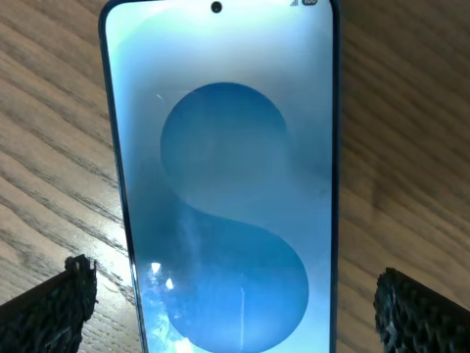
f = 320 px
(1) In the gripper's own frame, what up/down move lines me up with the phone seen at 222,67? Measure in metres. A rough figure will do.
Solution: 0.06 m up.
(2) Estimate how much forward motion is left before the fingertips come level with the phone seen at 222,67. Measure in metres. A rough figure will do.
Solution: 0.04 m.
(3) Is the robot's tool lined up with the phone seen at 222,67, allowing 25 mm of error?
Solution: No.
